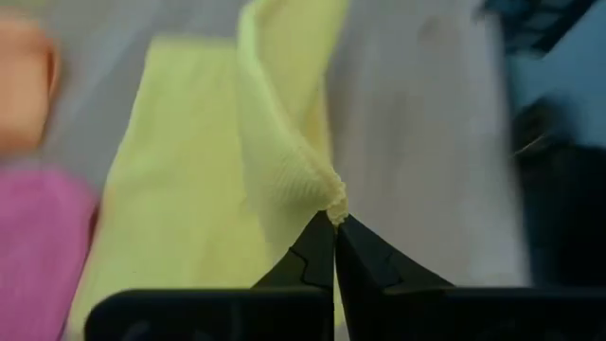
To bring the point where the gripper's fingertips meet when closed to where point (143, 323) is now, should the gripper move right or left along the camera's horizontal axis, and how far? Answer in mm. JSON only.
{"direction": "left", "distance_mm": 29}

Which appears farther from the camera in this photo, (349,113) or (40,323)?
(349,113)

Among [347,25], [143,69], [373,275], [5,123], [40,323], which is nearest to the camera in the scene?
[373,275]

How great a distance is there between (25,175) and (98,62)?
14.6 centimetres

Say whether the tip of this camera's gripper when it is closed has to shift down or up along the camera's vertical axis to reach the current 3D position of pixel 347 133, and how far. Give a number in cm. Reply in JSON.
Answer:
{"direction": "up", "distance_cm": 5.9}

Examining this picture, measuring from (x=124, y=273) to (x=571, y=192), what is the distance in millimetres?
373

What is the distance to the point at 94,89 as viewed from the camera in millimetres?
314

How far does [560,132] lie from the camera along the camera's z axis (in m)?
0.255

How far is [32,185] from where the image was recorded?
0.251 m

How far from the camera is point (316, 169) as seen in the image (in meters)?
0.113

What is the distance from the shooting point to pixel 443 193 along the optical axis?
281 millimetres

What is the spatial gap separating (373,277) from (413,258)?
0.208m

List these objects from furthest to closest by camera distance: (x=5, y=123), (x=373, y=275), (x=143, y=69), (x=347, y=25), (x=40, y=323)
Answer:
(x=347, y=25)
(x=143, y=69)
(x=5, y=123)
(x=40, y=323)
(x=373, y=275)

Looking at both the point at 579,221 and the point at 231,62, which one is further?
the point at 231,62

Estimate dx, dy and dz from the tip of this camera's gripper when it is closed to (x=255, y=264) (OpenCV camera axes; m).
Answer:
(-0.050, 0.053, 0.131)

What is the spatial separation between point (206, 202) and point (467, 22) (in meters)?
0.403

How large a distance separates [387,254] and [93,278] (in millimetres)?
245

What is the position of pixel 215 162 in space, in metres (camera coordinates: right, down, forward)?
(-0.083, -0.010, 0.281)

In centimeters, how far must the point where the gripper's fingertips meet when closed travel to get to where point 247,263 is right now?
15.2

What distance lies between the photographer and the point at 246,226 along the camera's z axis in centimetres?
25.5

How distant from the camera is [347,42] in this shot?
37.2 cm

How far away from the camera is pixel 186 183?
270 mm

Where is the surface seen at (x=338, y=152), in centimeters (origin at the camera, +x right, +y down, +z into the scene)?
(3.2, -1.9, 29.5)

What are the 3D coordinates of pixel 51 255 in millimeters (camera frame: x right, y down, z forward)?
(-191, 62, 228)

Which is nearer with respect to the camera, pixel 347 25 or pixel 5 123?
pixel 5 123

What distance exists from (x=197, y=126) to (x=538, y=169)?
12.60 inches

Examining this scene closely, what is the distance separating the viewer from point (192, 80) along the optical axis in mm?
326
